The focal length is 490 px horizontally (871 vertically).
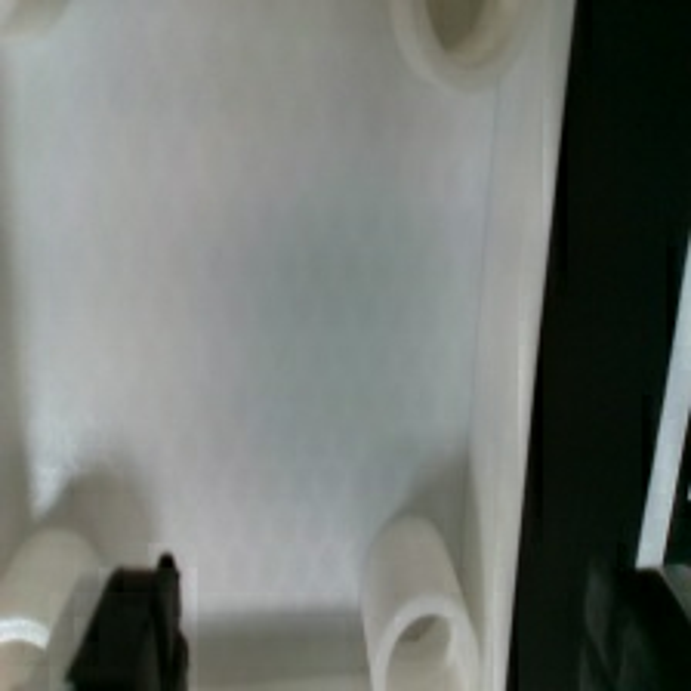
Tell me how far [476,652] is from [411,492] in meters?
0.034

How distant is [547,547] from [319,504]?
0.085m

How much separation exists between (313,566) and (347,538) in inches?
0.50

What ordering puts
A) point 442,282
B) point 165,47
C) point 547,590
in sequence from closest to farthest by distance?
point 165,47, point 442,282, point 547,590

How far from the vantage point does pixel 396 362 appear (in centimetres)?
15.7

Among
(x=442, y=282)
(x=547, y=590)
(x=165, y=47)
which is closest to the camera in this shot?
(x=165, y=47)

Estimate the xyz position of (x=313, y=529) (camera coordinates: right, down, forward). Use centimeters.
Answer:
(-1.3, 3.6, 16.3)

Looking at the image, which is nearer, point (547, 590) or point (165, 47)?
point (165, 47)

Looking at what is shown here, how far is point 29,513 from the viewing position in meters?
0.149

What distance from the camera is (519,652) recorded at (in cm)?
18.6

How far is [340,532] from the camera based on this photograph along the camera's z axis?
165mm

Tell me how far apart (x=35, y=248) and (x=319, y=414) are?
85mm

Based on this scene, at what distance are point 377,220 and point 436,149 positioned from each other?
2.1 cm

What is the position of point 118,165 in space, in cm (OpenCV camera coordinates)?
(-6.4, -2.7, 13.6)

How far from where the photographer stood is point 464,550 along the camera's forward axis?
0.168 meters

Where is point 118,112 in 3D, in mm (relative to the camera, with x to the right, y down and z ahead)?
(-63, -35, 134)

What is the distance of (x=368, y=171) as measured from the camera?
146 millimetres

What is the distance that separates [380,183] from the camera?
147 millimetres

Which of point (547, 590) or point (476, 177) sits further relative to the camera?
point (547, 590)

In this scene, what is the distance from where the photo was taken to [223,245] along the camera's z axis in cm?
14.4

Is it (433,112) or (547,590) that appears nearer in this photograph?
(433,112)

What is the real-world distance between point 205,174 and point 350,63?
0.148 feet

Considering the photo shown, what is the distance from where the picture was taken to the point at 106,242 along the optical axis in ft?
0.456
